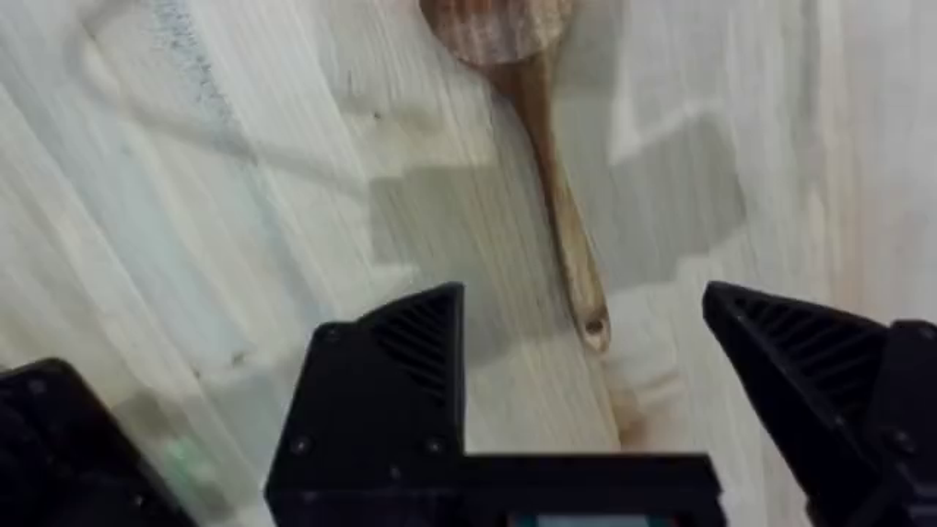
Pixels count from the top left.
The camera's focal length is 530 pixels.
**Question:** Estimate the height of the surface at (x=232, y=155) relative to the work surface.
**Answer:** approx. 0.0 centimeters

